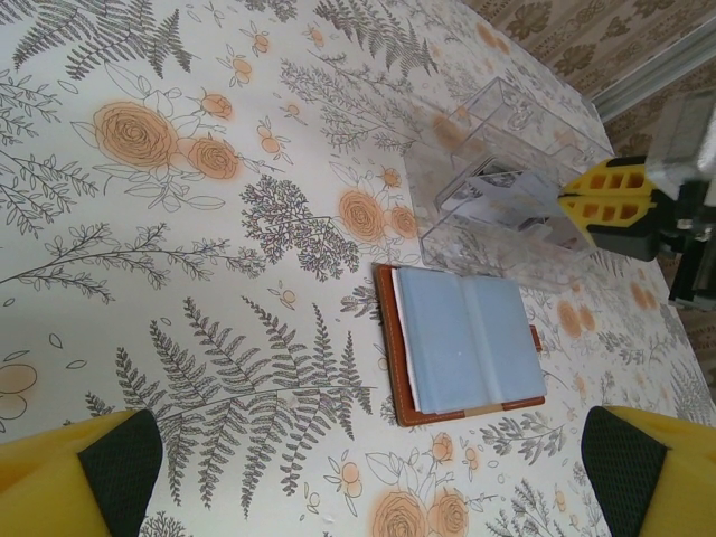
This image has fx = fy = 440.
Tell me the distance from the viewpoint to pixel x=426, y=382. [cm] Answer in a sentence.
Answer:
Along the camera's viewing axis, pixel x=426, y=382 is 27.1cm out.
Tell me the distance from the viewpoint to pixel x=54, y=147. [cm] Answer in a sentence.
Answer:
Along the camera's viewing axis, pixel x=54, y=147 is 19.8cm out.
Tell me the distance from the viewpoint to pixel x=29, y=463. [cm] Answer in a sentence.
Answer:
Along the camera's viewing axis, pixel x=29, y=463 is 7.0cm out.
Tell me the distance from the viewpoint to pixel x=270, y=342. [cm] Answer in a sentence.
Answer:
Along the camera's viewing axis, pixel x=270, y=342 is 22.8cm out.
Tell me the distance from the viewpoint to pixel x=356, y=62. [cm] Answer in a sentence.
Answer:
Along the camera's viewing axis, pixel x=356, y=62 is 37.5cm out.
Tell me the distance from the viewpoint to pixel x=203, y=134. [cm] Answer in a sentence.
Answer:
Along the camera's viewing axis, pixel x=203, y=134 is 25.1cm out.
